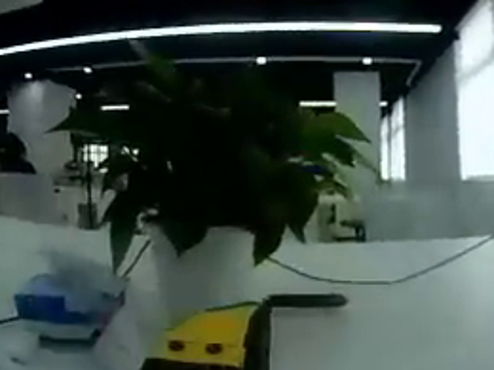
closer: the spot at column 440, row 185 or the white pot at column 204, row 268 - The white pot at column 204, row 268.
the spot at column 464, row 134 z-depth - 3.778 m.
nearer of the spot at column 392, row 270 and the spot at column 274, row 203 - The spot at column 274, row 203.
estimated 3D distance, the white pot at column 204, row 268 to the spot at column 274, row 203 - 0.114 m.
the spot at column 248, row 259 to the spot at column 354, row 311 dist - 0.169 m.
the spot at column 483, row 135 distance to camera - 3.282 m.
